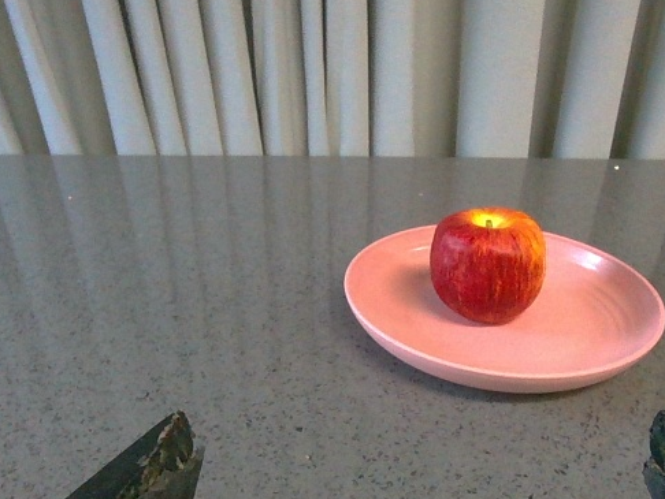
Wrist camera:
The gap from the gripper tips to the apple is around 8.7 in.
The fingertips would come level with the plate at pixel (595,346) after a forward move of 7.6 in.
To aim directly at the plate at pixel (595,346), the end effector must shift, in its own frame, down.
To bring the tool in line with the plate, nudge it right.
